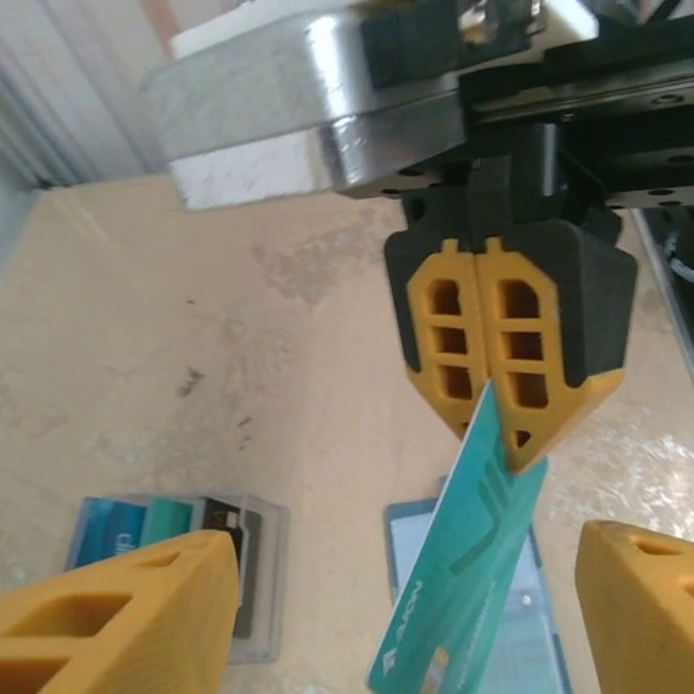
Determine if the end effector, advanced 0.03 m along its pointing direction, would still be short of the teal credit card at pixel x=435, y=647.
no
For a straight-on approach to the teal credit card at pixel x=435, y=647, what lateral and vertical repositioning does the gripper need first? Roughly is fine. Reply in plain English.
0.01 m right and 0.04 m down.
